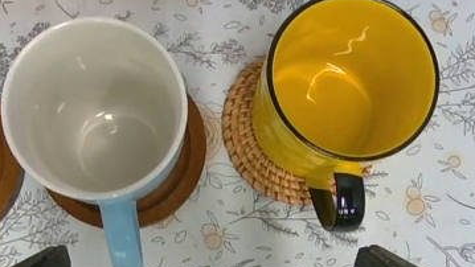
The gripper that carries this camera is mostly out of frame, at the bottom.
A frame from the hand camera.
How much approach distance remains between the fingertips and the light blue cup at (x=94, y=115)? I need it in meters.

Roughly 0.167 m.

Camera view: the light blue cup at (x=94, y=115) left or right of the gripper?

Left.

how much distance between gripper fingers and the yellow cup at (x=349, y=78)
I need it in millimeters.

Roughly 228 mm.

